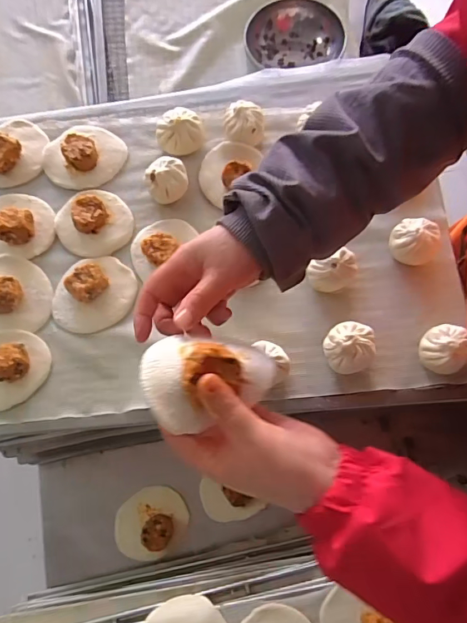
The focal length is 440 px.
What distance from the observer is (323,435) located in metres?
0.324

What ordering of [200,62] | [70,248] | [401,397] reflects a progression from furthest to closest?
[200,62], [70,248], [401,397]

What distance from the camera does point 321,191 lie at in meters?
0.342

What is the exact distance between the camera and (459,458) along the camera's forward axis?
598 mm

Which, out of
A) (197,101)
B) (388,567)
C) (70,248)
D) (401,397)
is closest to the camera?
(388,567)

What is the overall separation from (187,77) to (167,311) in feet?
1.588

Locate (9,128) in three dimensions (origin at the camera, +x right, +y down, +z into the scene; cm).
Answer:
(-28.9, -23.4, 59.1)

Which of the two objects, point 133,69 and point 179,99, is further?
point 133,69

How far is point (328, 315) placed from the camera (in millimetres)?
522

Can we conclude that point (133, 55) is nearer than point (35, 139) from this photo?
No

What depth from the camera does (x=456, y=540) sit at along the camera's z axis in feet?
0.878

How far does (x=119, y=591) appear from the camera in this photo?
0.495 metres

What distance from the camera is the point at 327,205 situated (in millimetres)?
349

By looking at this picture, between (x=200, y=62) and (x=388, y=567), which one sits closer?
(x=388, y=567)

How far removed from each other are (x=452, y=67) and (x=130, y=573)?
61.5cm

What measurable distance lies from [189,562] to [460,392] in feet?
1.252

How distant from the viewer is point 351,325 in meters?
0.484

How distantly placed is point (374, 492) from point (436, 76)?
0.310 meters

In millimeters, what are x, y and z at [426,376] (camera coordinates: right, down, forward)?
(221, 76, 498)

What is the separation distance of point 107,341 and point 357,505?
334mm

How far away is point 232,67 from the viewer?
0.724 meters

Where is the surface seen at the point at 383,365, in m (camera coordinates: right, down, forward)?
(0.174, 0.063, 0.503)

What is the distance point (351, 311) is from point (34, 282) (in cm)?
37.8
